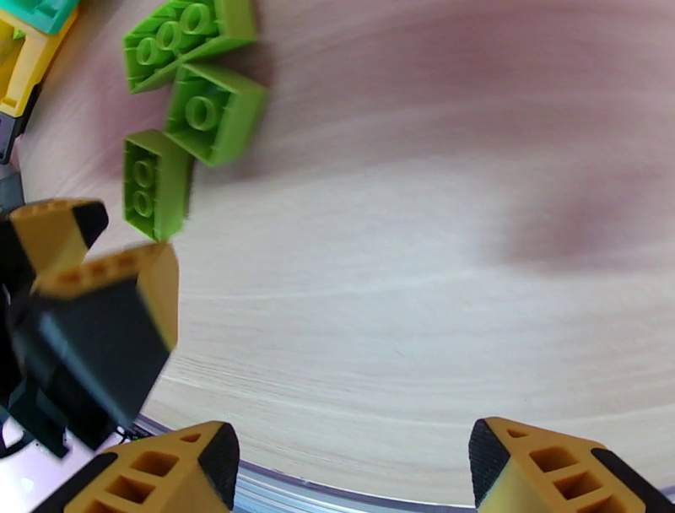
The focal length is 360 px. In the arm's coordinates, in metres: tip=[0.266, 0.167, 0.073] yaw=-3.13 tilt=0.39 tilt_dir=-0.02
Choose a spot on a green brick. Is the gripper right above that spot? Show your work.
Green brick: pixel (158, 166)
Going straight down, the gripper lands at: (415, 316)
Offset right in the picture ≈ -0.114 m
Offset up in the picture ≈ 0.063 m
Picture right, in the arm's axes = (cos(yaw), sin(yaw)) = (cos(-3.13), sin(-3.13)) = (-1.000, -0.012)
Picture up, in the arm's axes = (-sin(yaw), cos(yaw)) = (0.012, -1.000)
Move = offset right · picture right + offset up · picture up = -0.114 · (-1.000, -0.012) + 0.063 · (0.012, -1.000) = (0.115, -0.062) m
Target = tip + move = (0.266, 0.167) + (0.115, -0.062) = (0.381, 0.105) m
Length of the move = √(0.115² + (-0.062)²) = 0.131 m
Lined up (within 0.02 m)? 0.131 ≥ 0.02, so no
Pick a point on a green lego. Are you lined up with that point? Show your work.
Green lego: pixel (216, 104)
Going straight down, the gripper lands at: (415, 316)
Offset right in the picture ≈ -0.071 m
Offset up in the picture ≈ 0.087 m
Picture right, in the arm's axes = (cos(yaw), sin(yaw)) = (cos(-3.13), sin(-3.13)) = (-1.000, -0.012)
Picture up, in the arm's axes = (-sin(yaw), cos(yaw)) = (0.012, -1.000)
Move = offset right · picture right + offset up · picture up = -0.071 · (-1.000, -0.012) + 0.087 · (0.012, -1.000) = (0.072, -0.086) m
Target = tip + move = (0.266, 0.167) + (0.072, -0.086) = (0.338, 0.081) m
Length of the move = √(0.072² + (-0.086)²) = 0.112 m
Lined up (within 0.02 m)? 0.112 ≥ 0.02, so no
